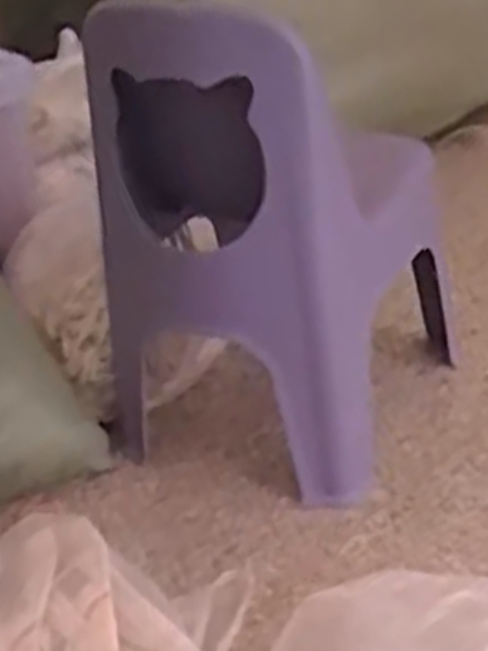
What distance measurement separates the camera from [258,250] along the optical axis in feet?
3.974

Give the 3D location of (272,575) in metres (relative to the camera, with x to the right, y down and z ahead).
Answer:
(0.032, 0.282, 1.246)

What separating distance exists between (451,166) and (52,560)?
1272 millimetres

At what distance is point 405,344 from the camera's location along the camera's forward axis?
1.559 meters

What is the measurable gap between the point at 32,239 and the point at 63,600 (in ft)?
2.433

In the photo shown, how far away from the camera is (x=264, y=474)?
4.546 ft

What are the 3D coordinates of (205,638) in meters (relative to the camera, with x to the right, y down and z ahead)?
(-0.039, 0.315, 1.113)

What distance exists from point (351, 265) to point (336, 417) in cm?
18.3

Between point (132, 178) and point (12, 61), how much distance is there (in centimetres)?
50.6

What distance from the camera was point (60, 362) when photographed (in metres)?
1.417

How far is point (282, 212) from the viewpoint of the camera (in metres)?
1.192

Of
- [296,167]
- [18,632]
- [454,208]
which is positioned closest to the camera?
[18,632]

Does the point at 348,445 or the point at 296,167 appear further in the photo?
the point at 348,445

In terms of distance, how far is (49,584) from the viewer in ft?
2.958

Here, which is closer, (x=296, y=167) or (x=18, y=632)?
(x=18, y=632)

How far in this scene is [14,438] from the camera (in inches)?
52.29

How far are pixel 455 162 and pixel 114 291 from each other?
2.962ft

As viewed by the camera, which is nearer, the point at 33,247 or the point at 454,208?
the point at 33,247

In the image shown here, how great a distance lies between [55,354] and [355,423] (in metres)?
0.396

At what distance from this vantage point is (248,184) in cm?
116.4

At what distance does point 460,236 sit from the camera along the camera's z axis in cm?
174.9

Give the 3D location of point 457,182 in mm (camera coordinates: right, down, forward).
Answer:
(367, -244, 1935)

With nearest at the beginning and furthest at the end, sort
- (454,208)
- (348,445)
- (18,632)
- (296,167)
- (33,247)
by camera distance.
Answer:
(18,632) → (296,167) → (348,445) → (33,247) → (454,208)
